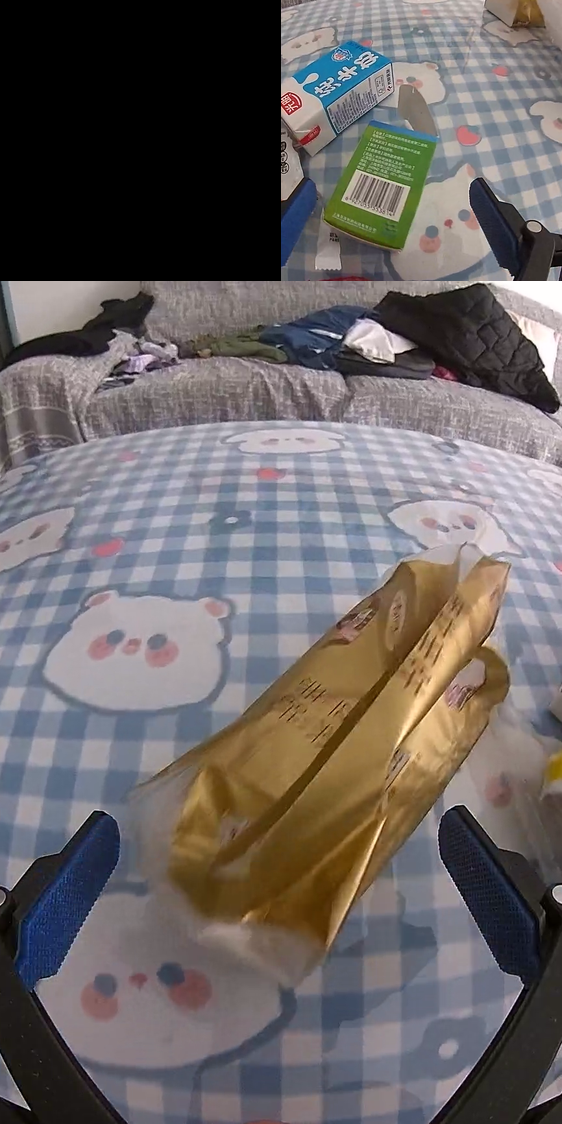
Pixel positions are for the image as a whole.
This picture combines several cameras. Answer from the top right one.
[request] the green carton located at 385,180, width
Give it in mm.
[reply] roughly 47 millimeters
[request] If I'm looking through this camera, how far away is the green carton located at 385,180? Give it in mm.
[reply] Around 118 millimeters.
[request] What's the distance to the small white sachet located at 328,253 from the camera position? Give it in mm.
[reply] That's 108 millimeters.
